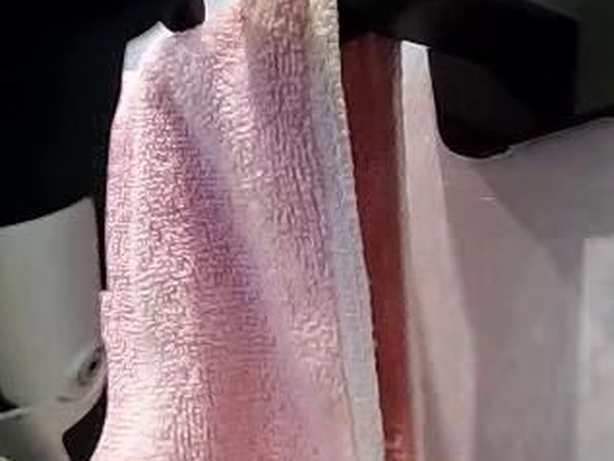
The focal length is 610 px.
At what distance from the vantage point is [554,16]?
12.1 centimetres

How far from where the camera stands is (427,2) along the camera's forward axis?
10.4 cm

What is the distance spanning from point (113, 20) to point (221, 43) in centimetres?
7.5

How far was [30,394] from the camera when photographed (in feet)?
0.245

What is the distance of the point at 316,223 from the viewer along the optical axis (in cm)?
12.0

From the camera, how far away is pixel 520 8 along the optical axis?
11.2 centimetres

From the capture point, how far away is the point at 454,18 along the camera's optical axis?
4.34 inches

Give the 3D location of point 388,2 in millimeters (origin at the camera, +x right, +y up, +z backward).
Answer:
(14, 39, -105)

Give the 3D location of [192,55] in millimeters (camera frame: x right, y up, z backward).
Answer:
(-25, 39, -137)

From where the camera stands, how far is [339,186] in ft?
0.386

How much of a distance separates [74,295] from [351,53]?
0.066m

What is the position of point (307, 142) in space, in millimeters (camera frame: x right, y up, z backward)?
(0, 17, -118)

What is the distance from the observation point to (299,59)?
114 millimetres

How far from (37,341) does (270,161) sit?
63 millimetres

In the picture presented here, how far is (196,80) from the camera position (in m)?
0.136
